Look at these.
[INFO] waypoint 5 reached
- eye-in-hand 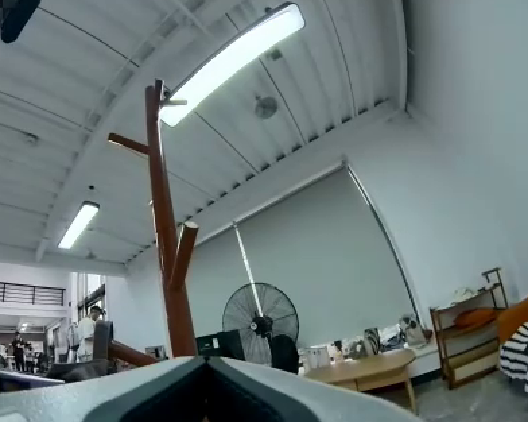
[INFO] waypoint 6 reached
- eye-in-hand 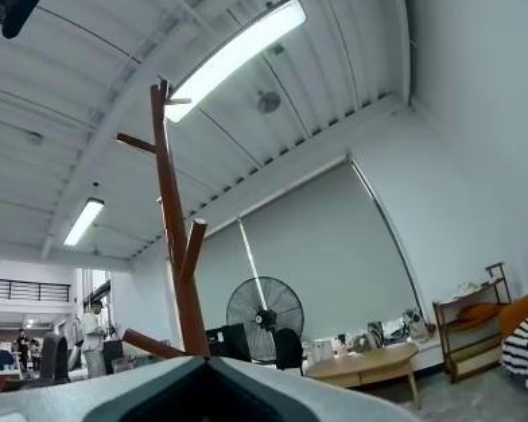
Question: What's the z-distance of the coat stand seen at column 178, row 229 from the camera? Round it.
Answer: I'd estimate 0.3m.

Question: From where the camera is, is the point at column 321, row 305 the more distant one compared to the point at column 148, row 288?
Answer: no

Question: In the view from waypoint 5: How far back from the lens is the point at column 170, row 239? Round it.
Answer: It's 0.3m away.

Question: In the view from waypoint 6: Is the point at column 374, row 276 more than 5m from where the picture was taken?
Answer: no

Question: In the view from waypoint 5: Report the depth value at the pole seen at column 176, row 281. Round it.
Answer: Approximately 0.2m.

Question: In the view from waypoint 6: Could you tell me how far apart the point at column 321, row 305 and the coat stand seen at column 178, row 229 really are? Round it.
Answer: My estimate is 2.4m.

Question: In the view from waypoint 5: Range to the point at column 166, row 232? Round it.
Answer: Somewhere near 0.3m.

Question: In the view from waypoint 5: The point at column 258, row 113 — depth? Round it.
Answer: Estimated at 1.7m.

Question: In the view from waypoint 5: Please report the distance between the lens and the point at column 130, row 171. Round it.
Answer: About 2.0m.

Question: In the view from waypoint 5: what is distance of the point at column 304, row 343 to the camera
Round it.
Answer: 2.2m.

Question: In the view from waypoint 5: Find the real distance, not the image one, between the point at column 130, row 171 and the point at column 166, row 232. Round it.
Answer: Roughly 2.3m in a straight line.

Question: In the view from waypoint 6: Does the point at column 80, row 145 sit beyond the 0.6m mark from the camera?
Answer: yes

